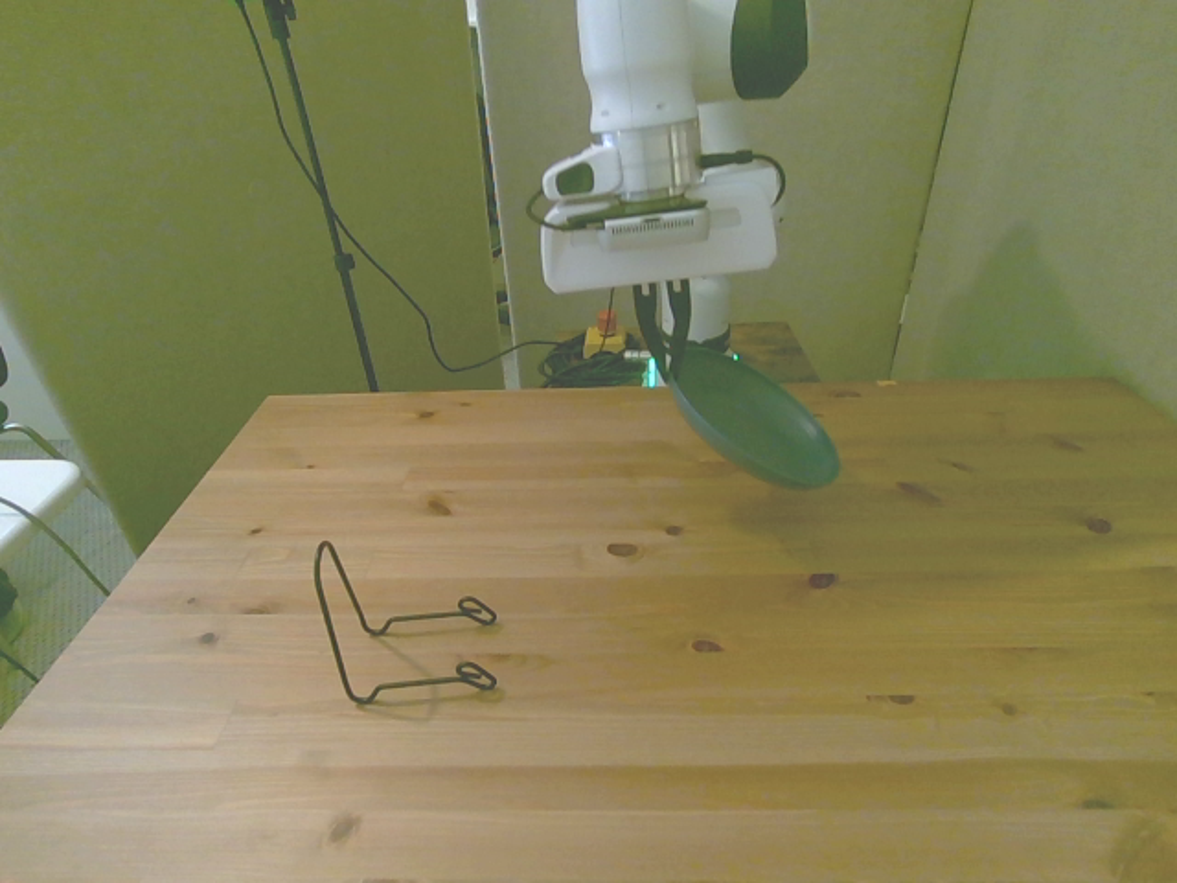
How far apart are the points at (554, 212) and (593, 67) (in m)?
0.111
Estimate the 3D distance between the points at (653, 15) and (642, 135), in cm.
7.8
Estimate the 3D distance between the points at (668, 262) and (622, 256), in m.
0.039
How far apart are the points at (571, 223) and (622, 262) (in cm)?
5.4
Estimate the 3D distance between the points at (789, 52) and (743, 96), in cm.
5.0
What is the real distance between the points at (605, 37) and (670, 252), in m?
0.169
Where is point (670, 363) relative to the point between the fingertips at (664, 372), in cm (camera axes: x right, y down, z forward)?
0.3, -0.7, -1.6
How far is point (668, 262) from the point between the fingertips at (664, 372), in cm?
11.0
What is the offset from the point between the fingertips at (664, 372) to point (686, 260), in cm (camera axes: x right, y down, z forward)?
1.2, -8.9, -6.8
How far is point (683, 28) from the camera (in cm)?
52.6
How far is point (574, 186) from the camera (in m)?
0.577
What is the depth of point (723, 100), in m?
0.622
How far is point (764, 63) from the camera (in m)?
0.574
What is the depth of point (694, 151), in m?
0.568
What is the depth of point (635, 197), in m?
0.580
